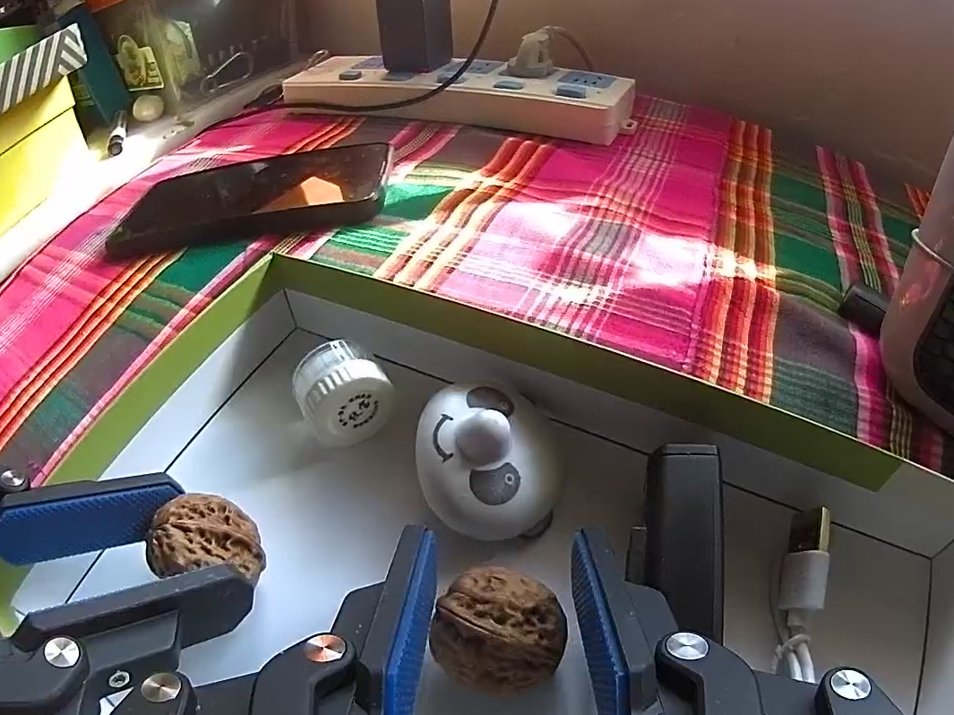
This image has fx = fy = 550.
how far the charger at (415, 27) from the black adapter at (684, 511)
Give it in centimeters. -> ~34.7 cm.
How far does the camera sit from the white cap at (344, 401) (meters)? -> ~0.147 m.
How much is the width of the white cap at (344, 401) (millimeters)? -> ~26 mm.
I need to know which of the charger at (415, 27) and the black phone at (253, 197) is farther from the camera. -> The charger.
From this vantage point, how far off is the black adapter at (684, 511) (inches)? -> ~4.6 in.
